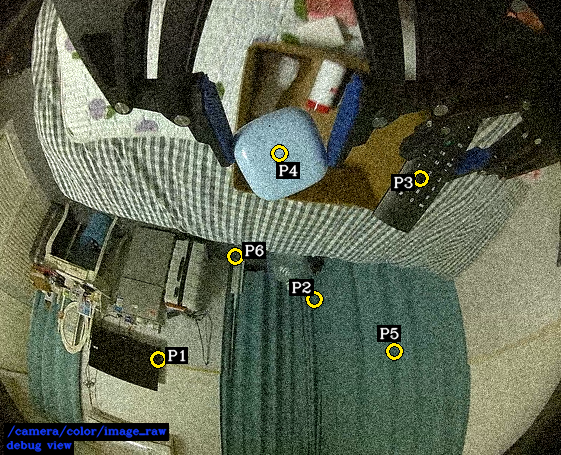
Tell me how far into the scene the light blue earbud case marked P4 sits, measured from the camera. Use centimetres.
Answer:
10.9
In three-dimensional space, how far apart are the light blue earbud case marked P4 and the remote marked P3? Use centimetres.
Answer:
11.4
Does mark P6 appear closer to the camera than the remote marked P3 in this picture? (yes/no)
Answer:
no
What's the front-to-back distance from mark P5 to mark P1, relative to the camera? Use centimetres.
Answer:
36.0
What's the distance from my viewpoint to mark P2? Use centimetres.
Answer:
218.3
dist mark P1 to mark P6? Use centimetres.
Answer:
130.7
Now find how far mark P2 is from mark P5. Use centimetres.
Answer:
122.3
